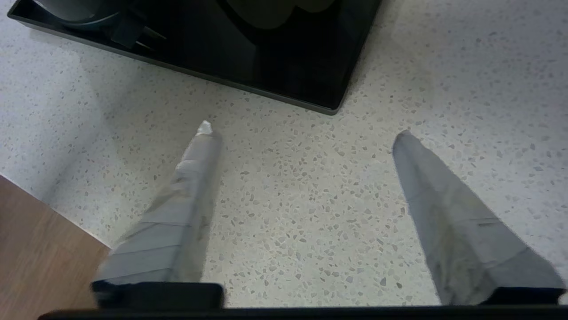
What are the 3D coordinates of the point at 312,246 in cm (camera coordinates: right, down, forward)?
(1.7, 5.5, 18.4)

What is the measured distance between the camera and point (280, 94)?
0.21 m

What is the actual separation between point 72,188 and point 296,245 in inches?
7.86

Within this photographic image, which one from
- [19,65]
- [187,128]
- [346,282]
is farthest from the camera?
[19,65]

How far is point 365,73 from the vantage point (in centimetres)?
21.2

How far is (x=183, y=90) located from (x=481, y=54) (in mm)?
230

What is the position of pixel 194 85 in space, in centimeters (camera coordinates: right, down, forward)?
(-7.8, -6.5, 24.5)

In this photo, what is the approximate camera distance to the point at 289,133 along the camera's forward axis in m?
0.21

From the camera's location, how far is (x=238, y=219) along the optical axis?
0.20m

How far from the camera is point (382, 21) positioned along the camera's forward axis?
0.724 ft

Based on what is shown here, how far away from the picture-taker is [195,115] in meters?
0.23

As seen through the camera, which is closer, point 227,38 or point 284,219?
point 284,219

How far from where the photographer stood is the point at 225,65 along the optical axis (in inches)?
9.29

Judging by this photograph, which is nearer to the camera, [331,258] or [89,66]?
[331,258]

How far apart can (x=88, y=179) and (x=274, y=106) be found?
0.561 ft

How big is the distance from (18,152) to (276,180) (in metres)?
0.26

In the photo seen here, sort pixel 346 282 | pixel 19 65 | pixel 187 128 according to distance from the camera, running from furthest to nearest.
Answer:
pixel 19 65, pixel 187 128, pixel 346 282

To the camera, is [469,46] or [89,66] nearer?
[469,46]

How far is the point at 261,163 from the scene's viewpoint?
0.21 m

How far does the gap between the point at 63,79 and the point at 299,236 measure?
0.940 feet

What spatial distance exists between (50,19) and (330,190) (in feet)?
1.16

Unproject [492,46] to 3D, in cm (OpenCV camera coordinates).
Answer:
(14.3, -7.9, 19.5)

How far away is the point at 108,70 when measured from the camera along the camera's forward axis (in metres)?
0.28
